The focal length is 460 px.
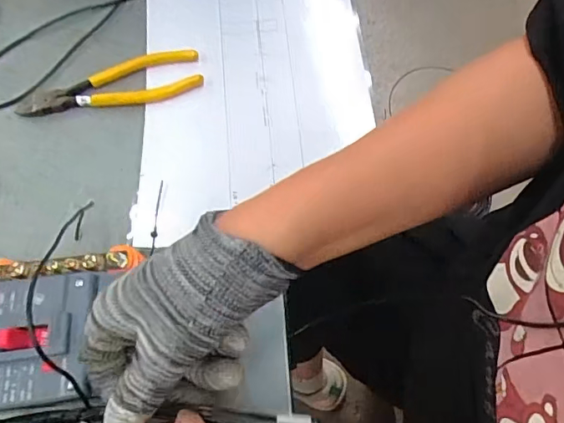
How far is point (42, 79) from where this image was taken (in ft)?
1.549

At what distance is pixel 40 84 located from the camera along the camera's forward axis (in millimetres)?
471

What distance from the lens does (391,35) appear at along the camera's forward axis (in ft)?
4.118

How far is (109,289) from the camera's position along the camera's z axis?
0.853 feet

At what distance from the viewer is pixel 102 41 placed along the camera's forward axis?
490 mm

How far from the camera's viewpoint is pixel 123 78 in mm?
465

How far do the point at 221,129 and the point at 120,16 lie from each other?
169 mm

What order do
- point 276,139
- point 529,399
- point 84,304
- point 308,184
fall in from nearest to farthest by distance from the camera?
1. point 529,399
2. point 308,184
3. point 84,304
4. point 276,139

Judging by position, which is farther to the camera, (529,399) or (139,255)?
(139,255)

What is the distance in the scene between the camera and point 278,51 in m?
0.474

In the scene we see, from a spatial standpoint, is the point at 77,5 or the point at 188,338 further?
the point at 77,5

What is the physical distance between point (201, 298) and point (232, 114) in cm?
25.5

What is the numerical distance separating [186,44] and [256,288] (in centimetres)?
32.3

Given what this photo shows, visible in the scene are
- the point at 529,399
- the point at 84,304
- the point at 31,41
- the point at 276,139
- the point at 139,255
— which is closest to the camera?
the point at 529,399

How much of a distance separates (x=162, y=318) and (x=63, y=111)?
30.1cm

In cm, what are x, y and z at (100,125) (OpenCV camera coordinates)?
(-16.1, -7.8, 45.3)

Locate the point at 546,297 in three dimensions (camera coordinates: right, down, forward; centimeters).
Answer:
(11.9, 3.9, 19.3)

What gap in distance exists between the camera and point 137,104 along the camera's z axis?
45.5 centimetres

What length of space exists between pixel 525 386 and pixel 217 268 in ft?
0.516

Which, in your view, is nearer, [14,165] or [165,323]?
[165,323]

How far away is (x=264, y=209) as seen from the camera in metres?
0.248

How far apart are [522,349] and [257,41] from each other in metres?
0.381

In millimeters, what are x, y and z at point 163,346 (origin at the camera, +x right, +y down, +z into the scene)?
(-54, 64, 232)
